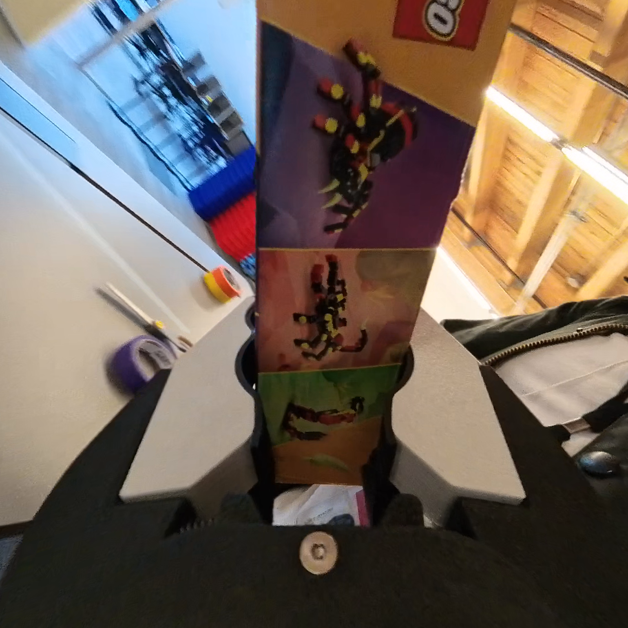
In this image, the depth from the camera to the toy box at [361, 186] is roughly 7.5 centimeters.
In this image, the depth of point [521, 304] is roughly 385.4 centimeters.
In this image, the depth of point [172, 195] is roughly 385.4 centimeters.
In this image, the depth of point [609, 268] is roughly 280.5 centimeters.
